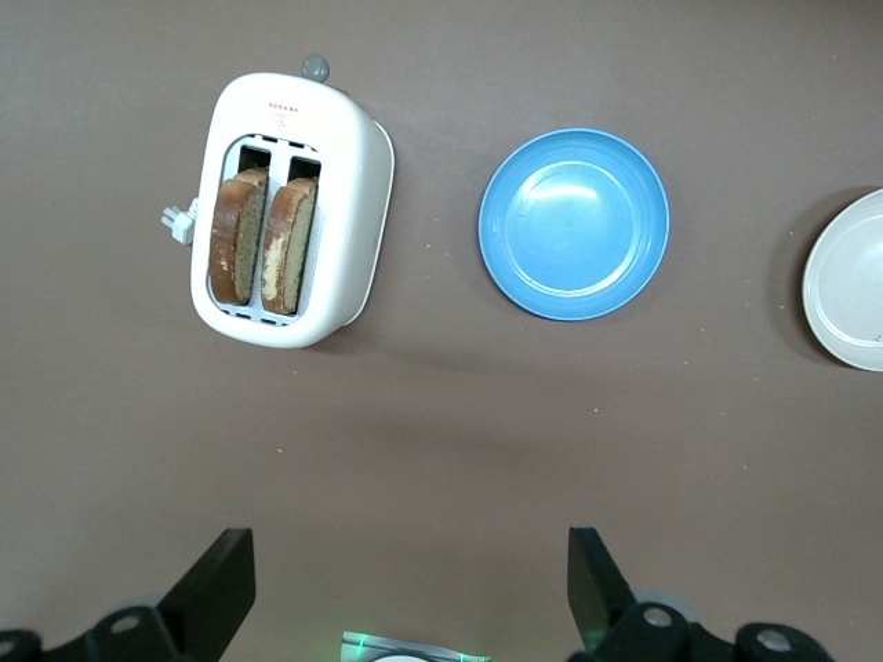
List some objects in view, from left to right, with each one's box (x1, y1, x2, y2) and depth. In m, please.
1. white toaster: [190, 73, 395, 348], 0.419 m
2. bread slice: [210, 168, 268, 305], 0.393 m
3. bread slice: [261, 178, 317, 314], 0.388 m
4. blue plate: [479, 128, 669, 321], 0.574 m
5. white plate: [803, 189, 883, 371], 0.562 m

